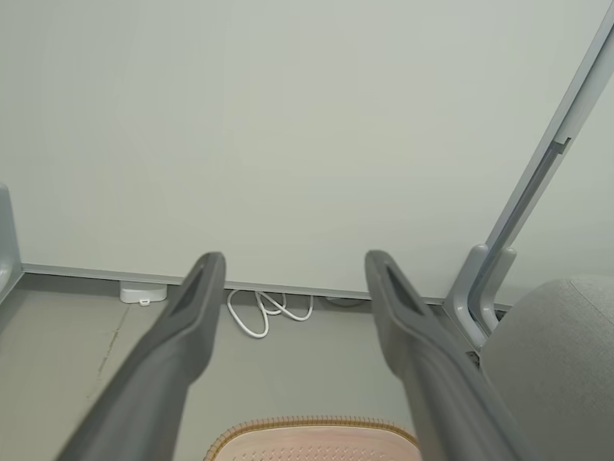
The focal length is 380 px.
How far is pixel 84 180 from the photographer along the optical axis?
0.64 metres

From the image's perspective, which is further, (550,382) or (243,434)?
(550,382)

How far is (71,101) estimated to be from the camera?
576 mm

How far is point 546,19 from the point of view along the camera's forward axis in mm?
621

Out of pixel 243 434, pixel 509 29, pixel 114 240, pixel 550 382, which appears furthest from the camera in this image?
pixel 114 240

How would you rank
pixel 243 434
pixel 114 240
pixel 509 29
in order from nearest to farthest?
pixel 243 434
pixel 509 29
pixel 114 240

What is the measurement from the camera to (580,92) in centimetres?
70.0

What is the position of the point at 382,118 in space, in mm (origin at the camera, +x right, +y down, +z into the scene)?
(133, -195, 665)

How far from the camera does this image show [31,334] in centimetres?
66.3

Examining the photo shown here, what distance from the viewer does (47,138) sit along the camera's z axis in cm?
59.9

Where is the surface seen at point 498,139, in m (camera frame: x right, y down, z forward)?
(0.365, -0.173, 0.721)

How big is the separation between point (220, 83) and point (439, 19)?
1.177ft

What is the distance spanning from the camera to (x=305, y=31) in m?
0.58

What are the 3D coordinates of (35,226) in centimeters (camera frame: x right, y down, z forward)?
(-48.2, -0.8, 67.0)

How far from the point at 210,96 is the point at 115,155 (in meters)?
0.19

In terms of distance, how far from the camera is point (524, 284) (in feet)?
3.10

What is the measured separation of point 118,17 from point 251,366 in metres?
0.61

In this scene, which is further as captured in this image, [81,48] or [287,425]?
[81,48]

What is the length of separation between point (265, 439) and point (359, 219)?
441mm

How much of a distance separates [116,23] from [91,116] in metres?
0.15

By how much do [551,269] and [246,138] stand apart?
2.617 feet

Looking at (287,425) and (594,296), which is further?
(594,296)

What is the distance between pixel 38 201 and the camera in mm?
648
